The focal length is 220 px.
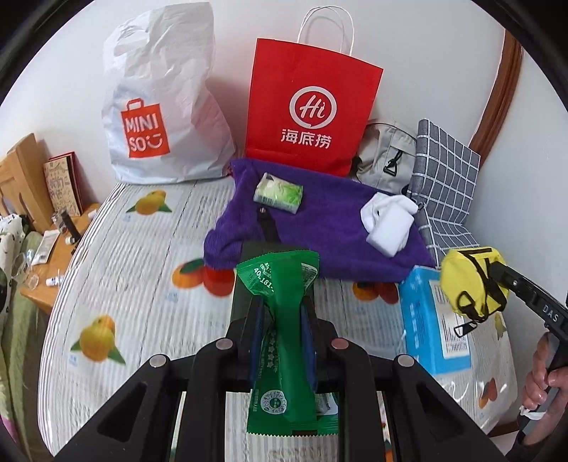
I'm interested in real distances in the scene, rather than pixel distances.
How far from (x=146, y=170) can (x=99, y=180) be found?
1.215 feet

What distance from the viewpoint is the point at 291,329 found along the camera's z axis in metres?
0.101

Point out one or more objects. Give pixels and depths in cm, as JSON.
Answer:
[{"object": "purple towel", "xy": [320, 227], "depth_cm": 35.1}, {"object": "green foil packet", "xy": [280, 320], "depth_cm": 10.5}, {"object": "fruit-patterned table cover", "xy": [124, 249], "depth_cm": 26.5}]

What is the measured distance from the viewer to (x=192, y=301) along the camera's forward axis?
0.243 metres

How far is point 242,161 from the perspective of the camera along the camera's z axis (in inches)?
14.55

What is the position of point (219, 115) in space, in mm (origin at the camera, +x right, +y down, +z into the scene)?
(-107, -230, 321)

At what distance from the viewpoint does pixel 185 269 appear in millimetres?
268

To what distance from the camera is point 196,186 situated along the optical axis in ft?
1.220

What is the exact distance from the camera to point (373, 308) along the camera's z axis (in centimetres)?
28.1

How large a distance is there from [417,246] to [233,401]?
371 mm

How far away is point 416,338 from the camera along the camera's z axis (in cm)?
22.7

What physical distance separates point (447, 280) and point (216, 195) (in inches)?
14.16

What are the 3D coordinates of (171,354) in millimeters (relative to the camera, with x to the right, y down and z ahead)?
(-121, 119, 198)

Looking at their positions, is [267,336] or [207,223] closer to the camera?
[267,336]

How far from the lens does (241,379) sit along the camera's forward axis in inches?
2.46

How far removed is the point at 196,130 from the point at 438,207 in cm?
52.1

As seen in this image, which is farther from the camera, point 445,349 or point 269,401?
point 445,349

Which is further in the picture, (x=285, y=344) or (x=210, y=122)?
(x=210, y=122)
